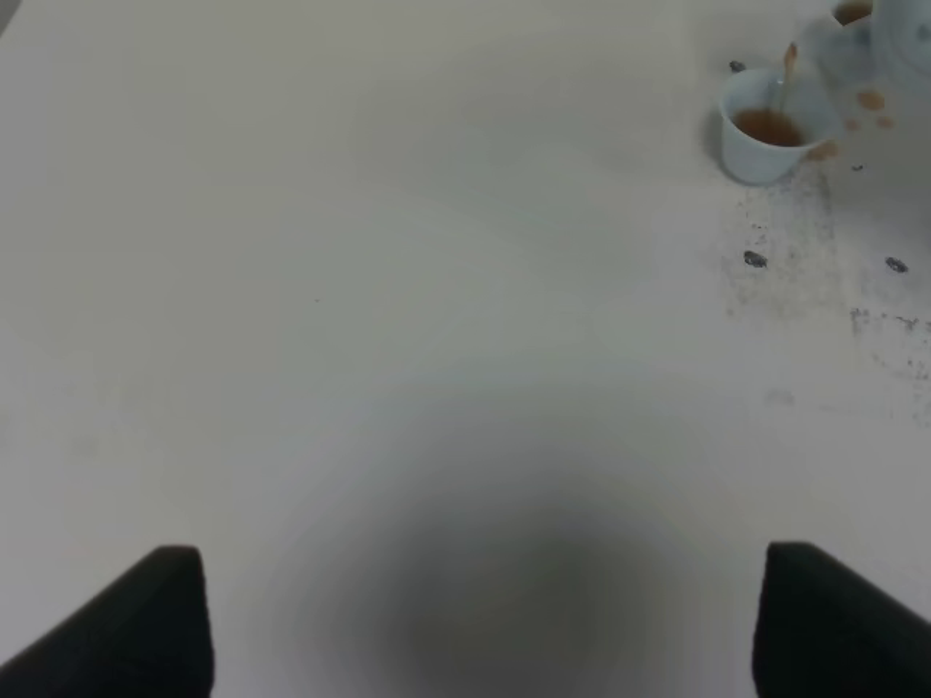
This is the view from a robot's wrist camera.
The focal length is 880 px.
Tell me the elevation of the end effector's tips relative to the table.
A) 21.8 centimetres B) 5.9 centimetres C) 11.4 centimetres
A
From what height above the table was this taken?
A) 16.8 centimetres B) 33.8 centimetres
B
